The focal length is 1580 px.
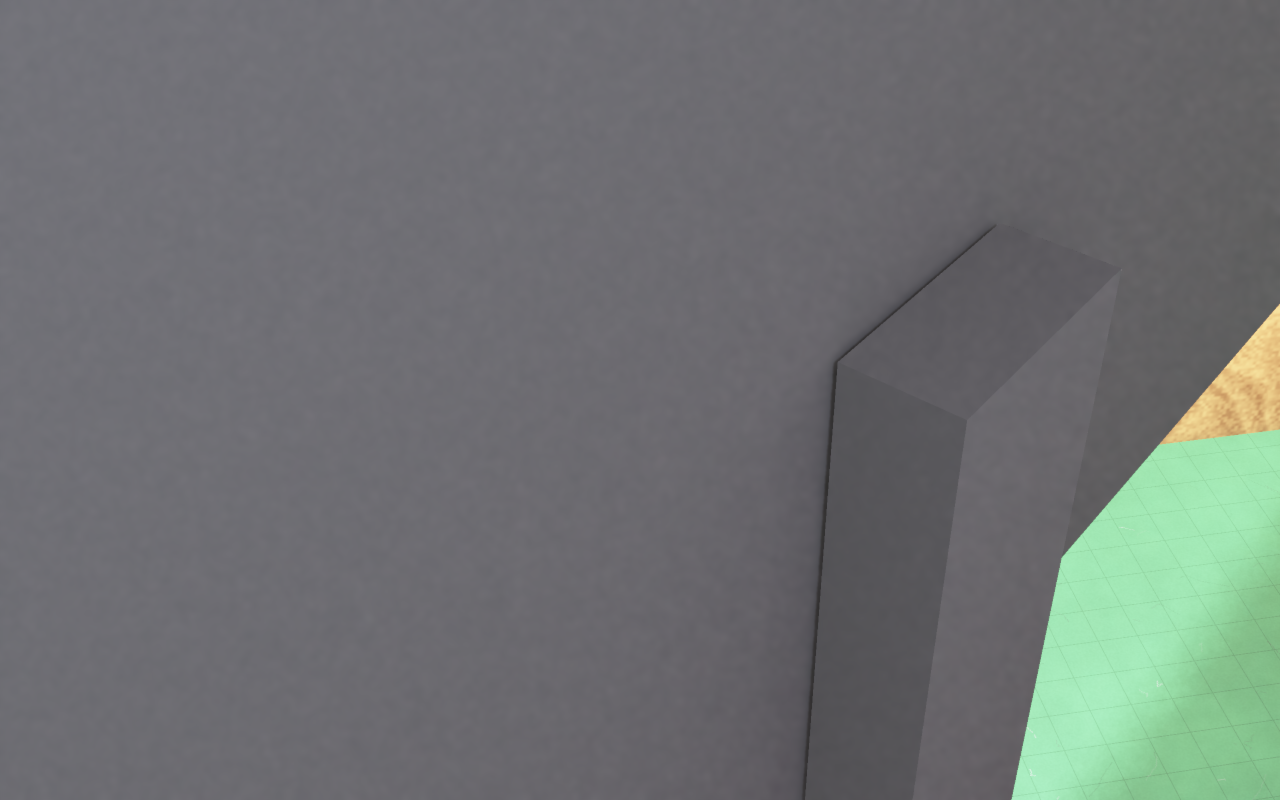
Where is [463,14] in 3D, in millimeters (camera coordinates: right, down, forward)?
(-18, -40, 165)

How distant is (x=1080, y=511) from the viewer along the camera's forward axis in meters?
0.433

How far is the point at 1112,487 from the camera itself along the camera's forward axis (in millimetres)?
450

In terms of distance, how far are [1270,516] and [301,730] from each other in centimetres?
53.8

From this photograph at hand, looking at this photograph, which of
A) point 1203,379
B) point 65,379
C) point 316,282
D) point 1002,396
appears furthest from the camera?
point 1203,379

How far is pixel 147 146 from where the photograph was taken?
0.460ft

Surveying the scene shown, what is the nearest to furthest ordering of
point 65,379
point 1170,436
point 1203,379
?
point 65,379
point 1203,379
point 1170,436

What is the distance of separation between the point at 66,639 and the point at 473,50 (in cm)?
7.3

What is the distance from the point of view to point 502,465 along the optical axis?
20.4cm

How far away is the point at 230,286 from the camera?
15.4 centimetres

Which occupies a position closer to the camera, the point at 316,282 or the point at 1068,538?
the point at 316,282

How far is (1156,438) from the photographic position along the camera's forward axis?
1.535 feet

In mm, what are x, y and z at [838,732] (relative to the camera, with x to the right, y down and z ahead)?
(40, 68, 322)

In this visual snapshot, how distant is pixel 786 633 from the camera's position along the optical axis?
0.302 m

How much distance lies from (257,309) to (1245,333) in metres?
0.417

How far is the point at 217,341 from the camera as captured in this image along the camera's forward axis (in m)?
0.156

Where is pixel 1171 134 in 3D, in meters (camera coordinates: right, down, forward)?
(0.123, -0.061, 0.366)

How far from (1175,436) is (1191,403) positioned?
1.246 ft

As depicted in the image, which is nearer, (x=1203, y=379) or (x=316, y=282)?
(x=316, y=282)

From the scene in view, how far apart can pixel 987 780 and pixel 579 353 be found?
0.650ft

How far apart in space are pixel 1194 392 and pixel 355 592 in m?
0.357

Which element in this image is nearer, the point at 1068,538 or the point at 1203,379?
the point at 1068,538

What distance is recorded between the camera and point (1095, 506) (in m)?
0.444
